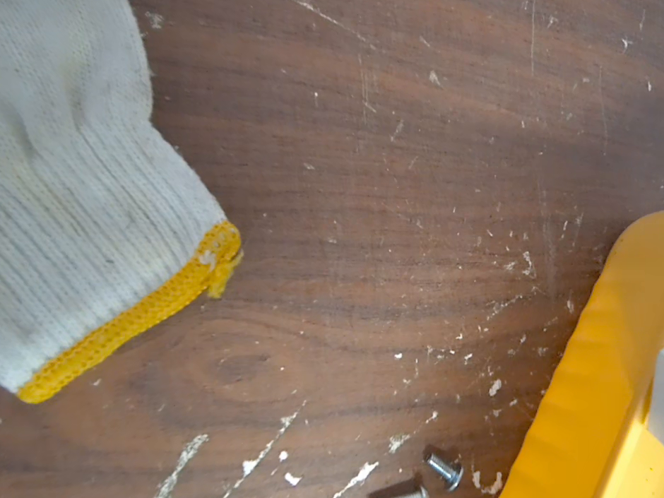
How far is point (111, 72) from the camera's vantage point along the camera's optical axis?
160mm

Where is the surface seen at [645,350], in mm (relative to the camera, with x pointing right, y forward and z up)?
(118, 156, -35)

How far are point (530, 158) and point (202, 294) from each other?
0.490 feet

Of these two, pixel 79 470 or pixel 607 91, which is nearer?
pixel 79 470

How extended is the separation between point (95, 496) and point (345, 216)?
0.12m

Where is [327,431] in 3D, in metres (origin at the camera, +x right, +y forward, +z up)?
(0.000, 0.183, -0.066)

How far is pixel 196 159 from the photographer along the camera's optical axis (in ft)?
0.58

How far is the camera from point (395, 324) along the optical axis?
0.19 meters

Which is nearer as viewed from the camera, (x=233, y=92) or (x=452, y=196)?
(x=233, y=92)

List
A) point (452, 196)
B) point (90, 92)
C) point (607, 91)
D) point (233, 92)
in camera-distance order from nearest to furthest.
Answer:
point (90, 92)
point (233, 92)
point (452, 196)
point (607, 91)

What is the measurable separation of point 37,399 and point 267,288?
6.9 cm

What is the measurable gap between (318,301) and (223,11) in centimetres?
9.8

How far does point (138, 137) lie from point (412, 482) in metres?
0.15

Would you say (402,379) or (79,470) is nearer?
(79,470)

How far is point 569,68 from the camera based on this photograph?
219 millimetres

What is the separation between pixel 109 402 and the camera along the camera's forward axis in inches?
6.56

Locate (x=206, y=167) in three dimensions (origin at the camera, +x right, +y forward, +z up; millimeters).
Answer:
(-39, 177, 25)

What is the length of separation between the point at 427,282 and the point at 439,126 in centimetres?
6.2

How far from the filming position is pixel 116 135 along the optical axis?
0.16 metres

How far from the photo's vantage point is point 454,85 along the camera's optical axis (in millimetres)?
203

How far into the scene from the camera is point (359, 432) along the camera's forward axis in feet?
0.61

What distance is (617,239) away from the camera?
0.22 m

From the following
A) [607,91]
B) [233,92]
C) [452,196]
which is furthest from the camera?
[607,91]
